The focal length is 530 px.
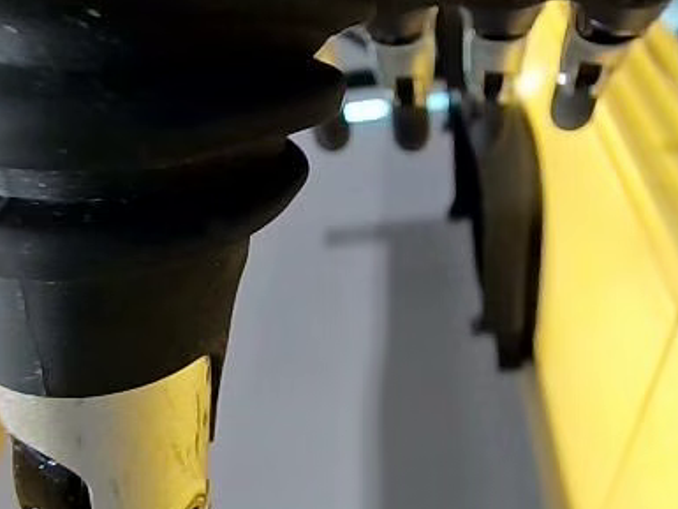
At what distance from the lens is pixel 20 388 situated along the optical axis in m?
0.080

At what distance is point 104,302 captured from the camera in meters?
0.071

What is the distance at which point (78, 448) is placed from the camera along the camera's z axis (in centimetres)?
8.7

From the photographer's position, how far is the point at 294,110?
0.214 feet

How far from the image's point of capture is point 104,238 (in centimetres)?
6.2

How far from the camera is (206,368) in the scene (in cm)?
9.2

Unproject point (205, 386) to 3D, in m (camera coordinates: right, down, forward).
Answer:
(-0.022, 0.022, 0.094)

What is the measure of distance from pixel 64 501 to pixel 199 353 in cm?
3.3

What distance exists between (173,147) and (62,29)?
0.014 metres

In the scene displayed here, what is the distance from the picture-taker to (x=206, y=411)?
100 millimetres

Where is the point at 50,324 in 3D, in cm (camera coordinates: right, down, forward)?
(-3.5, 0.9, 7.2)

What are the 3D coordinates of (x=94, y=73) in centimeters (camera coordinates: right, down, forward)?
(-2.3, -1.7, 5.2)

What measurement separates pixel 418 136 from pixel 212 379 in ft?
0.412

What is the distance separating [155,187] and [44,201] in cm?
1.1

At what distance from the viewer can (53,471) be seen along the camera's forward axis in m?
0.090

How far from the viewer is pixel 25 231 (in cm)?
6.2
